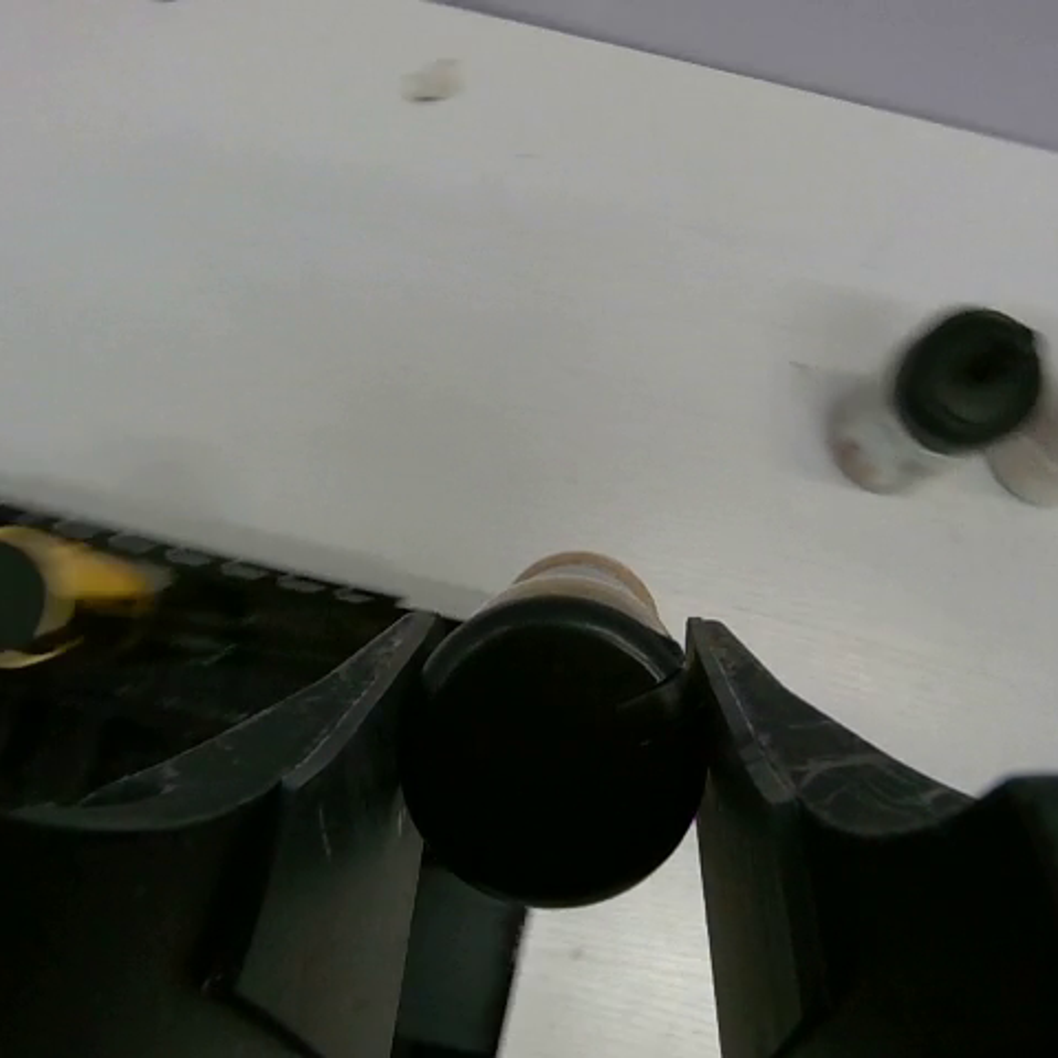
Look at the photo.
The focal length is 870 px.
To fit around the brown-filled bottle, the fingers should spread 42 mm.
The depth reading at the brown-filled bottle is 112 mm.
